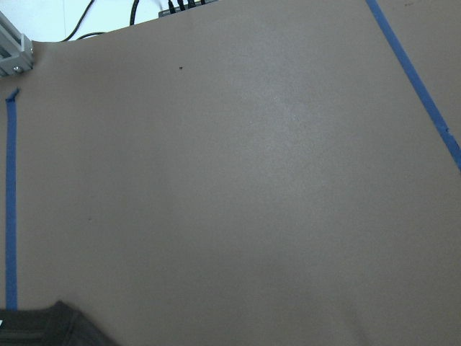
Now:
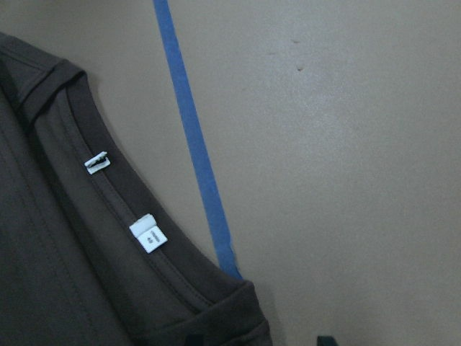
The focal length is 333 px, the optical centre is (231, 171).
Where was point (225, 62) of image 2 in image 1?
[45, 209]
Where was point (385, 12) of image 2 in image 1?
[158, 173]
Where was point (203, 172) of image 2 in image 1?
[12, 295]
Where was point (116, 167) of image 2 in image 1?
out of view
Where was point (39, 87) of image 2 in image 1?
out of view
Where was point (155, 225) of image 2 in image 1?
out of view
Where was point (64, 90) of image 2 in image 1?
out of view
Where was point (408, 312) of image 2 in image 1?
out of view
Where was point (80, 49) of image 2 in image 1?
out of view
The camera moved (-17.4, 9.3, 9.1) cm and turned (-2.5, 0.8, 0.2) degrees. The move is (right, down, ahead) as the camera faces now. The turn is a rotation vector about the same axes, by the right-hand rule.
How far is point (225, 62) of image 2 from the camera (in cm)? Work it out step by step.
In image 1: (45, 209)
Lens distortion: small
Without the rotation = (45, 209) rotated by (2.5, -0.8, -0.2) degrees = (40, 195)
Disparity in x = 40 - 225 = -185 px
Pixels from centre = 40 - 231 = -191 px
Depth = (focal length * move right - pixels from centre * move ahead) / disparity = (333 * (-17.4) - (-191) * 9.1) / (-185) = (-5794.2 - (-1738.1)) / (-185) = -4056.1 / (-185) = 21.9 cm
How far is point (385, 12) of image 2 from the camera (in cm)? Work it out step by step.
In image 1: (158, 173)
Lens distortion: small
Without the rotation = (158, 173) rotated by (2.5, -0.8, -0.2) degrees = (153, 159)
Disparity in x = 153 - 385 = -232 px
Pixels from centre = 153 - 231 = -78 px
Depth = (focal length * move right - pixels from centre * move ahead) / disparity = (333 * (-17.4) - (-78) * 9.1) / (-232) = (-5794.2 - (-709.8)) / (-232) = -5084.4 / (-232) = 21.9 cm
